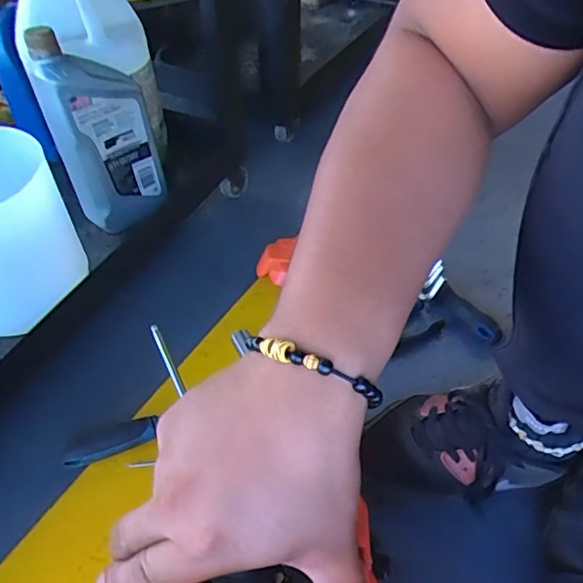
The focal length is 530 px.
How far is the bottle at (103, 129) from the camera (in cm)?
62.4
